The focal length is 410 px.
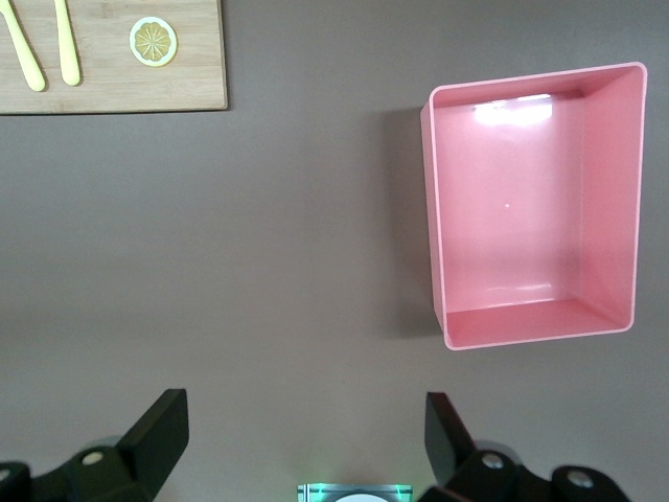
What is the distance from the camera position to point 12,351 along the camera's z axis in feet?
2.06

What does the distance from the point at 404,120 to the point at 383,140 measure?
0.04 m

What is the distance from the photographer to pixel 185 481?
684 millimetres

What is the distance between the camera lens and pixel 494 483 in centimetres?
9.5

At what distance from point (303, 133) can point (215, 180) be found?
0.458 feet

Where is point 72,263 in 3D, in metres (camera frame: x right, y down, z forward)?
(-0.393, 0.015, 0.596)

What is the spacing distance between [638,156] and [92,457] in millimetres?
571

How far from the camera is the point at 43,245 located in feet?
1.93

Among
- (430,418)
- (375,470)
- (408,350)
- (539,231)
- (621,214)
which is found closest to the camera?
(430,418)

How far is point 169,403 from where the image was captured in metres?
0.14

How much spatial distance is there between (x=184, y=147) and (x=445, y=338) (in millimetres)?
433

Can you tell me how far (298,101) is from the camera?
54.3 centimetres

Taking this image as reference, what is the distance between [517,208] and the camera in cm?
57.3

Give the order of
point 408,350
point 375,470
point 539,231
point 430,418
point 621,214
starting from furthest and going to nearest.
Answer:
point 375,470 > point 408,350 > point 539,231 > point 621,214 > point 430,418

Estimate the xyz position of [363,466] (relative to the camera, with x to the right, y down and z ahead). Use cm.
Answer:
(4.4, 36.0, 67.5)

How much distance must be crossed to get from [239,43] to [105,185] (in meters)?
0.27

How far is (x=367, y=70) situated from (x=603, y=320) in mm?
456

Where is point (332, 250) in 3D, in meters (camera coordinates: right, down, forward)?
(-0.006, -0.003, 0.590)

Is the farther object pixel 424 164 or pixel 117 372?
pixel 117 372

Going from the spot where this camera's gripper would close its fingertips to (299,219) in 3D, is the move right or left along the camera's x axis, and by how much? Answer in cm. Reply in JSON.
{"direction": "left", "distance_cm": 4.3}

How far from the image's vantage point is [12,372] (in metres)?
0.64

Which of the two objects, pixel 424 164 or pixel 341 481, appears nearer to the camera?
pixel 424 164

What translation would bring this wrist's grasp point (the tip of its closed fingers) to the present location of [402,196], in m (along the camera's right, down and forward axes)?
(0.104, -0.139, 0.407)

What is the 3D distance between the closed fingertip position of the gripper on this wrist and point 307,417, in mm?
534

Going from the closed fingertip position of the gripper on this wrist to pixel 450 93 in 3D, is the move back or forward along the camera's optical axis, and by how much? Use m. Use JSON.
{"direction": "forward", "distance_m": 0.312}

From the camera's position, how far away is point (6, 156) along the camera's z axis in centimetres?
56.1
